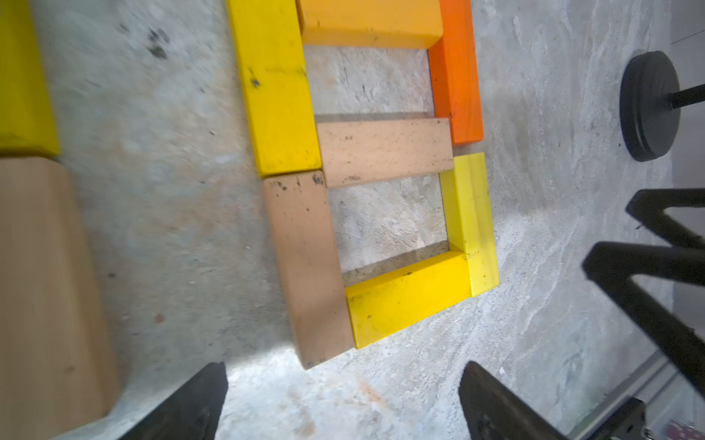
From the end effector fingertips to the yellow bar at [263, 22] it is 5.6 inches.
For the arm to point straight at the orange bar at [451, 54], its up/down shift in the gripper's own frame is 4.4 inches up.
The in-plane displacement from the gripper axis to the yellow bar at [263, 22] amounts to 1.4 inches to the left and 4.6 inches up.
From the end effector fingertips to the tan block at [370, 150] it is 3.8 inches.
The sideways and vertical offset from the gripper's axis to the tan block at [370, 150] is 0.6 inches to the right and 2.5 inches up.
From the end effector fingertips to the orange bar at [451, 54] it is 7.0 inches.
